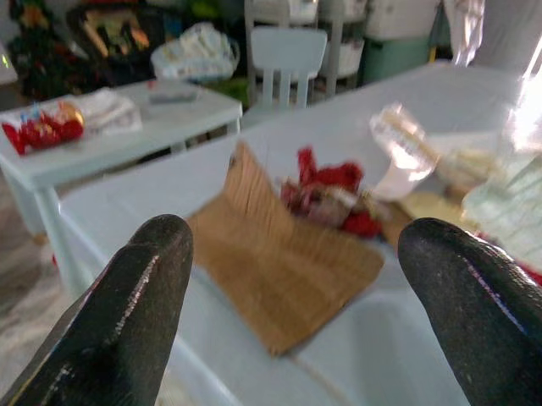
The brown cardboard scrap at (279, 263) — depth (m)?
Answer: 0.184 metres
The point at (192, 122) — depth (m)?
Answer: 1.043 metres
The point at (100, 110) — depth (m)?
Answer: 1.079 metres
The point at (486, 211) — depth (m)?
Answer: 0.213 metres
